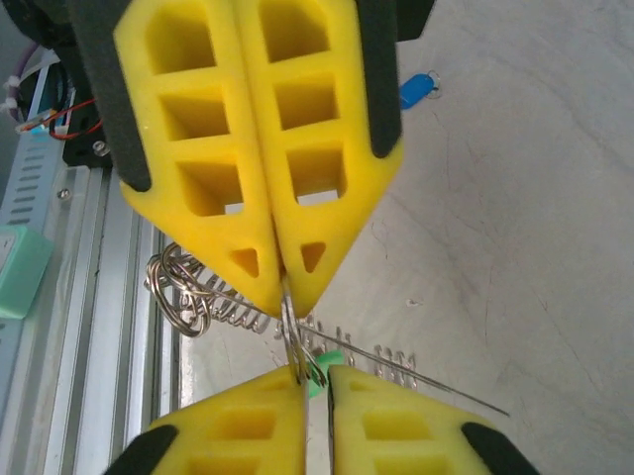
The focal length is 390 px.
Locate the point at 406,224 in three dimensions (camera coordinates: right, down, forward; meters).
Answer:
(0.073, -0.011, 0.302)

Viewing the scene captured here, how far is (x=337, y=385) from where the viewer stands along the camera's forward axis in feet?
0.258

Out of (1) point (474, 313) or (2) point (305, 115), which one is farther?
(1) point (474, 313)

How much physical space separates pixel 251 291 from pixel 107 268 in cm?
26.2

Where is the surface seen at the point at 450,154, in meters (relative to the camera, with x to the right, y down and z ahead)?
(0.118, -0.072, 0.332)

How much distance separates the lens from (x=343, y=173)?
7.4 centimetres

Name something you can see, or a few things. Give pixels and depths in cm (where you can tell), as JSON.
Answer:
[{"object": "blue key", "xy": [418, 89], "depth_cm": 35.9}, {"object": "green key", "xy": [324, 365]}]

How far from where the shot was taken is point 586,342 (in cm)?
25.7

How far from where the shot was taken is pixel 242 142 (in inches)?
2.64

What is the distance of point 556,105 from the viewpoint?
0.355 m

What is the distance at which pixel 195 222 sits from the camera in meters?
0.070

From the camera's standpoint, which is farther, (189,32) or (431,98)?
(431,98)

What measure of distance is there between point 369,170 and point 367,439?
45 millimetres

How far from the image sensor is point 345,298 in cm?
27.6

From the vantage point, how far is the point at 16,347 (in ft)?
0.875

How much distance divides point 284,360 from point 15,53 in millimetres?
435

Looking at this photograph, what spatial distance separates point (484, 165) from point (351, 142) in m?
0.296

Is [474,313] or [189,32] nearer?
[189,32]
